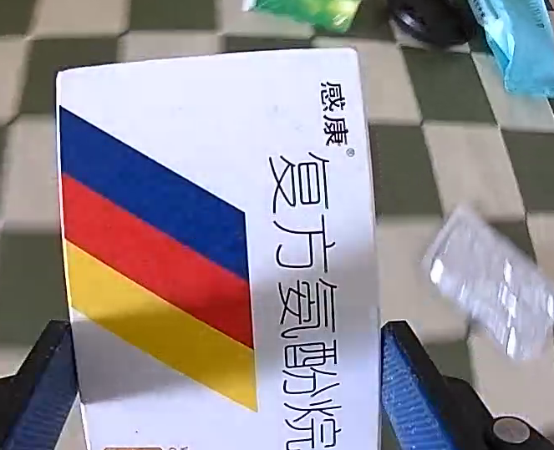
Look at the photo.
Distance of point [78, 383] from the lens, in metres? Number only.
0.107

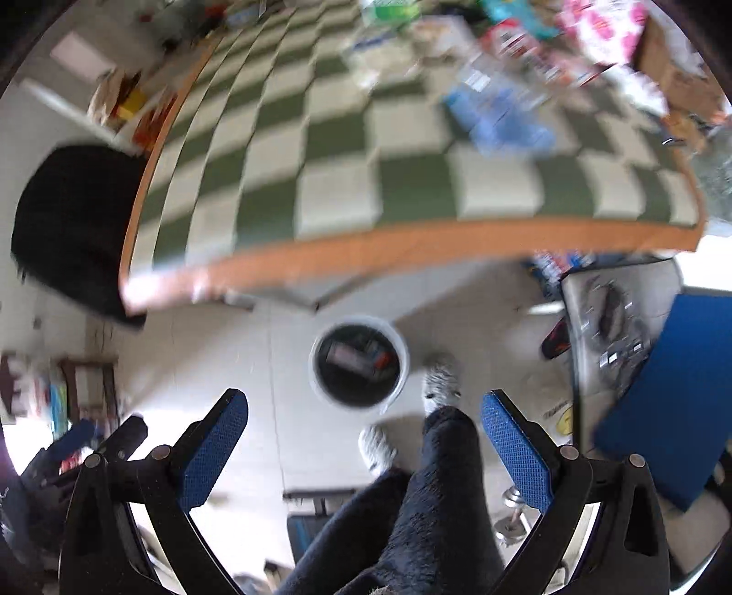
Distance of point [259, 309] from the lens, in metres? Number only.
1.061

